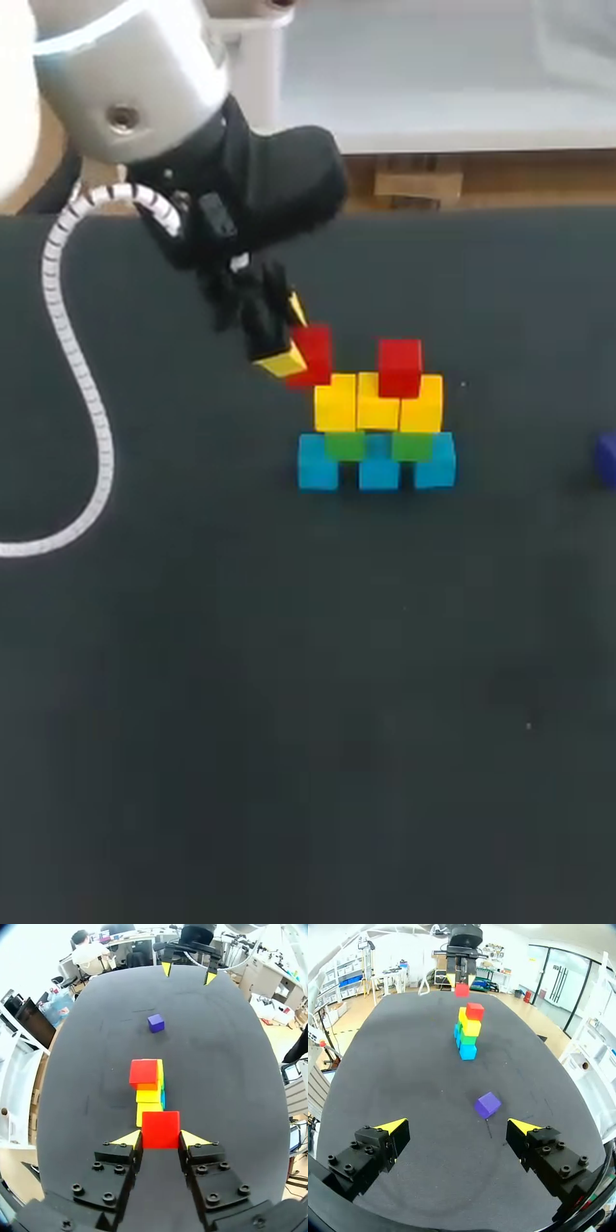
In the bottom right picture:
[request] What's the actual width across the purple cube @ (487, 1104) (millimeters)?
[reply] ~40 millimetres
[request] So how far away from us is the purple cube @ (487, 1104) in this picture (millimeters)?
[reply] ~211 millimetres
